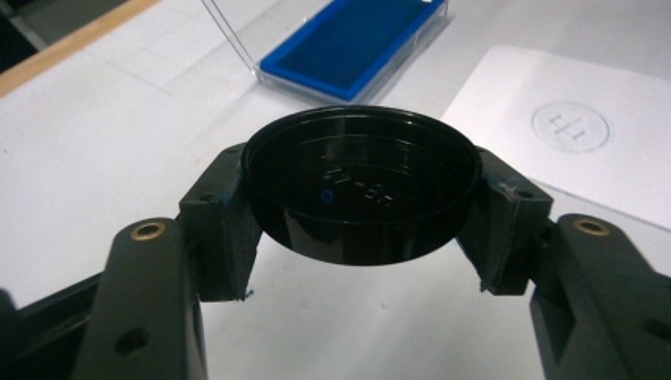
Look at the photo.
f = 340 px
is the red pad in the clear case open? the pad is blue, and its case is open
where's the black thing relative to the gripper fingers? It's held between the two gripper fingers.
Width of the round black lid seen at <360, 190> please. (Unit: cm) Approx. 5.5 cm.
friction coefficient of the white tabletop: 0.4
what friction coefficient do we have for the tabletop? The tabletop's friction coefficient is 0.4.
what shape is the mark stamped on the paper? a circle with lines inside
